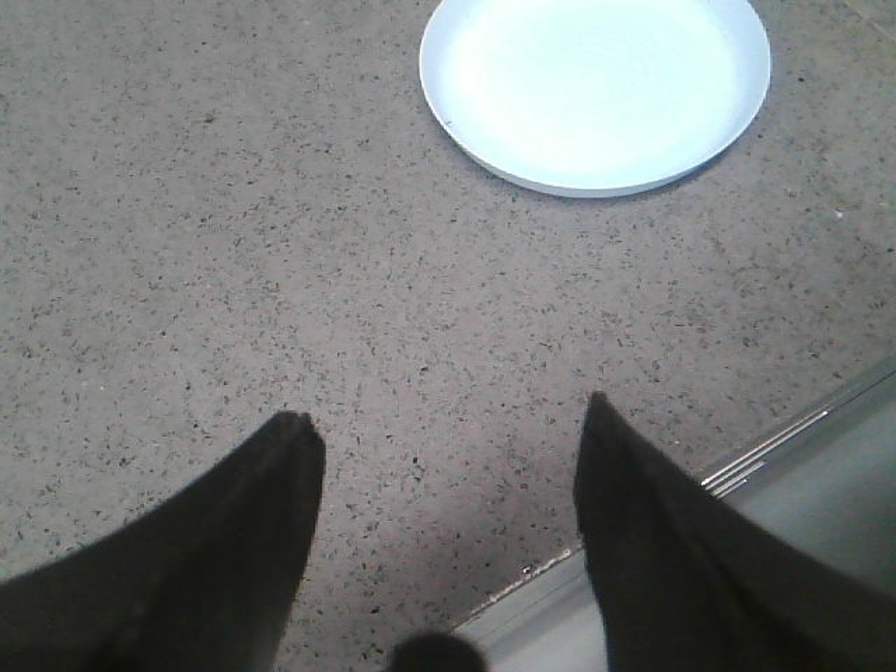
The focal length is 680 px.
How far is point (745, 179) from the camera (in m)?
0.34
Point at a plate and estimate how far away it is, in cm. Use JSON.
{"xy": [590, 98], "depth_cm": 37.3}
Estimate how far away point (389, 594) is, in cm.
26.6
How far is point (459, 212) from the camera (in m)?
0.35
